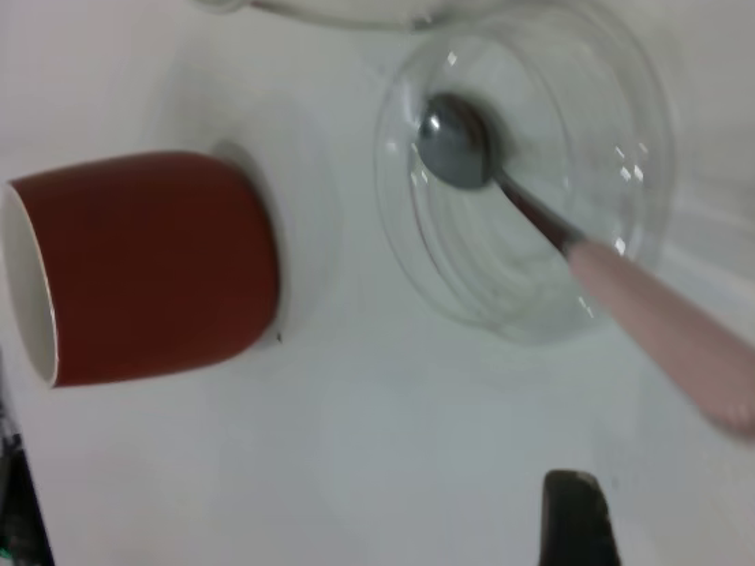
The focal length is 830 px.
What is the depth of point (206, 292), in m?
0.317
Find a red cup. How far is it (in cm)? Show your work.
Position in the image: (141, 255)
Edges: (123, 157), (160, 372)
Span in the image = √((160 - 123)² + (372 - 157)²) = 218 px
True span ≈ 8.6 cm
Distance from the camera = focal length · true span / span in the image = 830 · 8.6 / 218 = 32.7 cm
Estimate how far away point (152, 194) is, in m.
0.314
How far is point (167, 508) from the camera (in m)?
0.532
